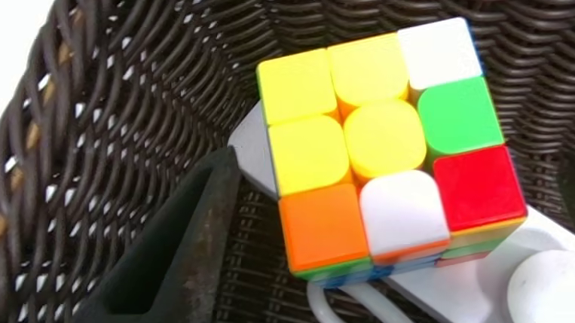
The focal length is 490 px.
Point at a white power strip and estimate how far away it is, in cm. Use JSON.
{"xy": [481, 298], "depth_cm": 15.5}
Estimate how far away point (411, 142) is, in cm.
11.8
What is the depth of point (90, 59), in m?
0.13
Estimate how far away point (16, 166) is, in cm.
12.1
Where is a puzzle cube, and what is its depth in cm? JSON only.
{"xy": [385, 141], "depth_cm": 11.8}
